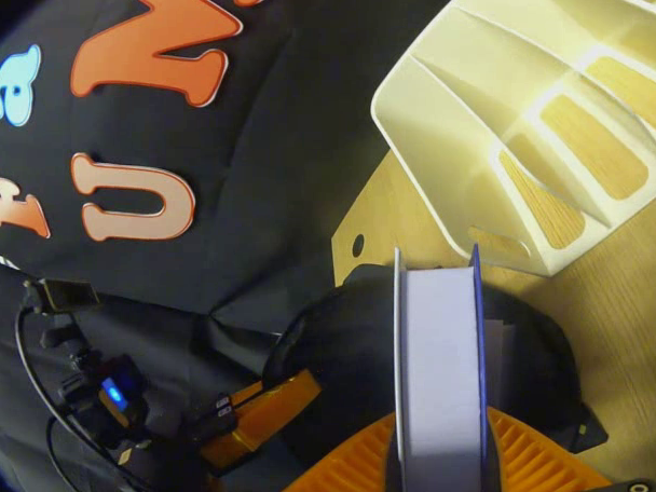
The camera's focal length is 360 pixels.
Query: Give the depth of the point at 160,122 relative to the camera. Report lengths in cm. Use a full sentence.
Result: Seen from the camera, the point at 160,122 lies at a depth of 55.3cm.
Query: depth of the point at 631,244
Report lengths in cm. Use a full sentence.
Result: The estimated depth of the point at 631,244 from the camera is 21.4cm.
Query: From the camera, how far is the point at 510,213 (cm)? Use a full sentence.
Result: Looking through the camera, the point at 510,213 is about 34.1cm away.
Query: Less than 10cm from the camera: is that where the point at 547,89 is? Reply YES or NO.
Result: NO
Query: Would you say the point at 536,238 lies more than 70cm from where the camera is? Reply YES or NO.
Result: NO
